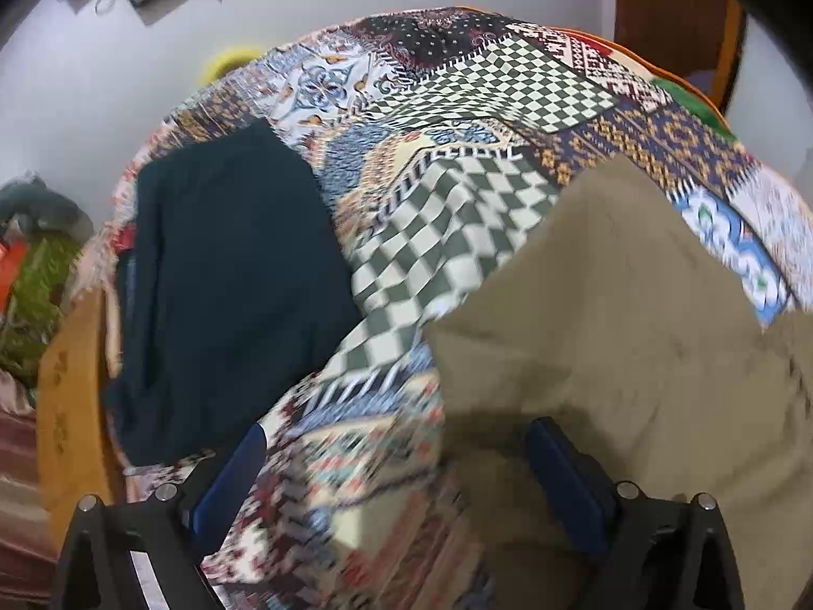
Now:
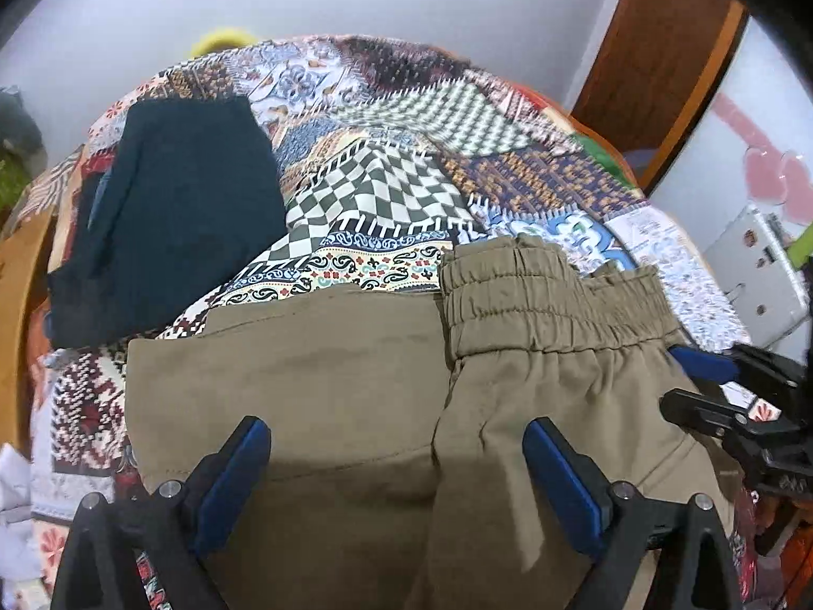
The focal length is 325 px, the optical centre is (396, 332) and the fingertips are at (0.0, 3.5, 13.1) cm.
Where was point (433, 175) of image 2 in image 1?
[533, 184]
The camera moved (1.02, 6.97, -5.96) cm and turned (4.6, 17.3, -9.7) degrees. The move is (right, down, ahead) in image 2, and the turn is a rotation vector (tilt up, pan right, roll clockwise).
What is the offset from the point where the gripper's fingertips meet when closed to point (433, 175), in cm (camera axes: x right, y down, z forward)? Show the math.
Match in image 1: (533, 184)
Lens distortion: noticeable, but triangulation still works here
Corrected for the turn = (533, 184) rotated by (-4.6, -17.3, 9.7) degrees = (444, 239)
Shift in y = 239 − 175 = 64 px
Pixels from centre = 239 − 332 = -93 px
Depth = (focal length × move down − pixels from centre × move ahead) ÷ shift = (325 × 6.97 − (-93) × (-5.96)) ÷ 64 = (2265.25 − 554.28) ÷ 64 = 1710.97 ÷ 64 = 26.7 cm
Right of the camera ≈ 3.4 cm
Down from the camera ≈ -14.1 cm
Offset = (right, down, depth) − fingertips = (3.4, -14.1, 26.7) − (0.0, 3.5, 13.1) = (3.4, -17.6, 13.6) cm
Between the fingers? no
